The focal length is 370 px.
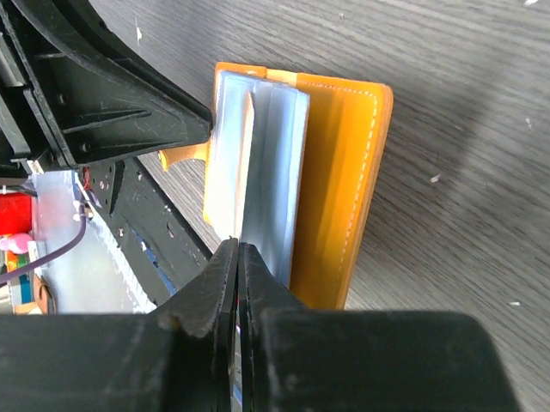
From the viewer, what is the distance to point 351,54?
6.39 inches

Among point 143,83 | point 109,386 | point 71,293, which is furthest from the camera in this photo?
point 71,293

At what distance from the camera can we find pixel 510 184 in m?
0.127

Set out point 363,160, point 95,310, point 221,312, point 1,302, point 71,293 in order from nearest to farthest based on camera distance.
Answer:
1. point 221,312
2. point 363,160
3. point 95,310
4. point 71,293
5. point 1,302

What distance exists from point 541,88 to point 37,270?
85.7cm

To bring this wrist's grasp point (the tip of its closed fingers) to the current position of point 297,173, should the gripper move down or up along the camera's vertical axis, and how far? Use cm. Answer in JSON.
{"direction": "up", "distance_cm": 2.8}

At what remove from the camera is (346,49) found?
16.4 cm

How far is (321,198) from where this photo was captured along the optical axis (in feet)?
0.450

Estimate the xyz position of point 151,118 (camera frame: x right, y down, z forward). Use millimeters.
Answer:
(-70, -49, 205)

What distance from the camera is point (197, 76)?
0.810ft

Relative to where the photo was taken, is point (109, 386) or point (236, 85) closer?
point (109, 386)

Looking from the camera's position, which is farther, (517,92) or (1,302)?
(1,302)

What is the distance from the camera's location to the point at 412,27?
5.62 inches

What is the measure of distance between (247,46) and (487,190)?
144mm

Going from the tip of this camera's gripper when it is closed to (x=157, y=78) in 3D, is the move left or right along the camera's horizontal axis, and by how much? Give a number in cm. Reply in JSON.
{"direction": "left", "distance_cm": 5.2}

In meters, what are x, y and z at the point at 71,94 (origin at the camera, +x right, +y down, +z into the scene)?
(-0.111, -0.061, 0.193)

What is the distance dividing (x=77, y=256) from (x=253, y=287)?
50.7cm

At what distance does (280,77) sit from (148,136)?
0.302ft

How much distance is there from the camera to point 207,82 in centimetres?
24.0

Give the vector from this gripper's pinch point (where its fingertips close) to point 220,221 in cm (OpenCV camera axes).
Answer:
(-1.5, -0.9, 5.8)

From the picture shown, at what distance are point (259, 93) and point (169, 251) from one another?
202 mm

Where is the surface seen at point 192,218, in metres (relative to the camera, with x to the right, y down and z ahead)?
(-0.063, 0.009, 0.276)

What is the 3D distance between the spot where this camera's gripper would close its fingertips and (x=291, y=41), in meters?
0.108

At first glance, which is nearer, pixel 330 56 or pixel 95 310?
pixel 330 56

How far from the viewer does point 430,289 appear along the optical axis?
15.0cm

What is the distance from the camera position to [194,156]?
24.1 centimetres
